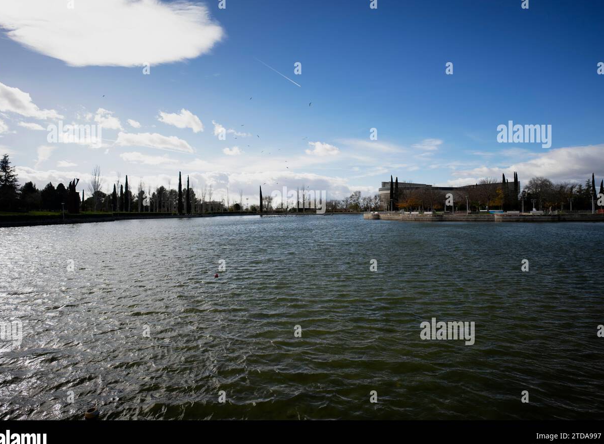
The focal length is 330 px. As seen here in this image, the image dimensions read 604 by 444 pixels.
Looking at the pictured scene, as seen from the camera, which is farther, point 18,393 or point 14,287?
point 14,287

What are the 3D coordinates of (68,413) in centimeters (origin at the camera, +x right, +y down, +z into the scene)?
(-342, 281, 473)

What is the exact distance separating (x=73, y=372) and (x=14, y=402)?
1020mm

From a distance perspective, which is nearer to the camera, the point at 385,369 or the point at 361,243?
the point at 385,369

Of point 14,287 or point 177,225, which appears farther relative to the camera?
point 177,225

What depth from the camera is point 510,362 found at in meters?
6.64

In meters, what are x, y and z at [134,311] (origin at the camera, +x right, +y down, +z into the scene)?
(-4.94, 2.65, 9.54)

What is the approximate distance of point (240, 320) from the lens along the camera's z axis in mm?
8988

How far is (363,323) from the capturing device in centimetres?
888

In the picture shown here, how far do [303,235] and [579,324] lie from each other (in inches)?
1262

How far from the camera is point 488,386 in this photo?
5.73 m

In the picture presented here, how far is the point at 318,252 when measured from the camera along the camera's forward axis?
23.9 m

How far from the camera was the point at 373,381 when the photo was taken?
230 inches

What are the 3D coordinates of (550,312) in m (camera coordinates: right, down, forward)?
(7.48, 2.75, 9.91)

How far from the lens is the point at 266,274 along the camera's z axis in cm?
1543

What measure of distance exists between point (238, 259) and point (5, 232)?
3882 centimetres

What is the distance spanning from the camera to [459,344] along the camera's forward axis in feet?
24.7

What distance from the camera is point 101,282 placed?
13.3 meters

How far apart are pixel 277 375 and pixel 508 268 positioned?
1608 centimetres

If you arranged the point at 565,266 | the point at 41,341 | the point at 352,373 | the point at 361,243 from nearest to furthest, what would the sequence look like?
the point at 352,373 < the point at 41,341 < the point at 565,266 < the point at 361,243

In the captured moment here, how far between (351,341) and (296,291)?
4739mm

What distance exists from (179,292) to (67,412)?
23.8 ft

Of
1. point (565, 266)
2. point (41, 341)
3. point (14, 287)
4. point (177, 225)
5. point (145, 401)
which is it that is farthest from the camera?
point (177, 225)
